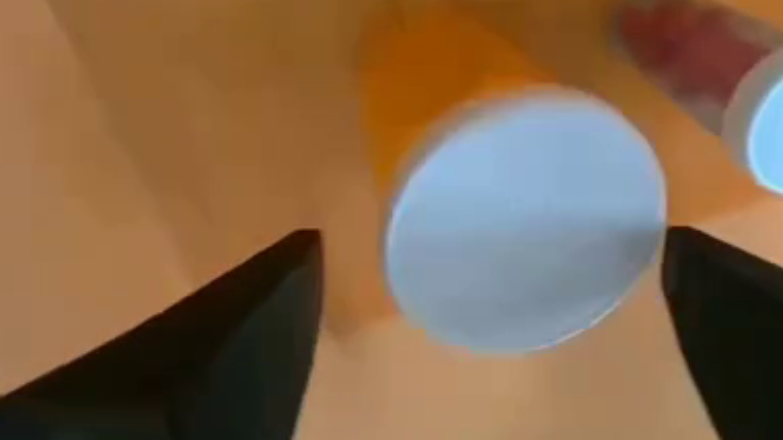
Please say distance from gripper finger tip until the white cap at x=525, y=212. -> 1.8 cm
